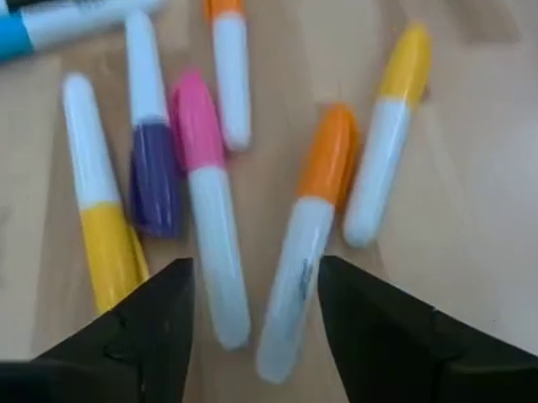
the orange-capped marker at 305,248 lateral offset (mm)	13 to the right
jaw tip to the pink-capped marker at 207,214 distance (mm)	26
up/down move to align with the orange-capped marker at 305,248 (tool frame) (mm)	3 up
